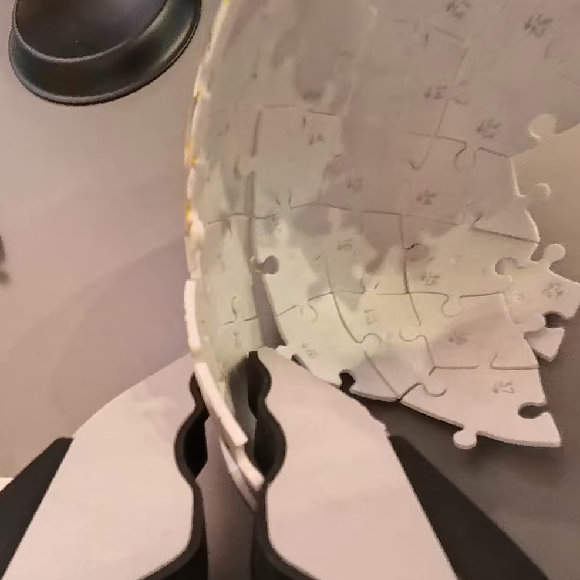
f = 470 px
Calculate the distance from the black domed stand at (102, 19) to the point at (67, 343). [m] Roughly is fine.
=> 0.14 m.
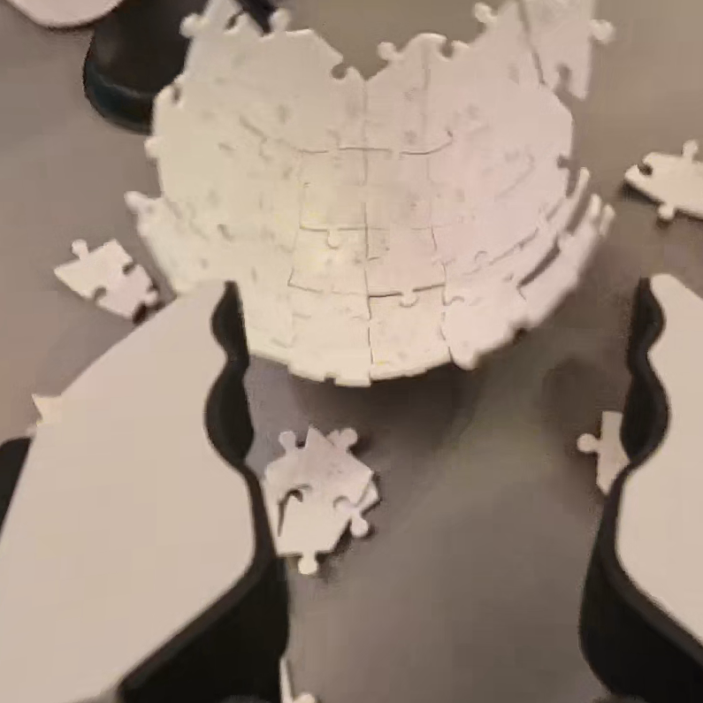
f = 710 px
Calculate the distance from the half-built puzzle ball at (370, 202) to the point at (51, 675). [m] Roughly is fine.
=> 0.18 m.
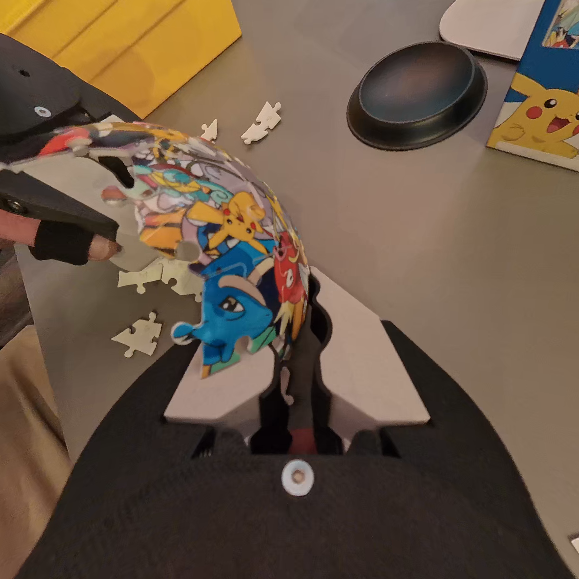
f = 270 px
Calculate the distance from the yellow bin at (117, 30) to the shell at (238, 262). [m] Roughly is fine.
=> 0.31 m.
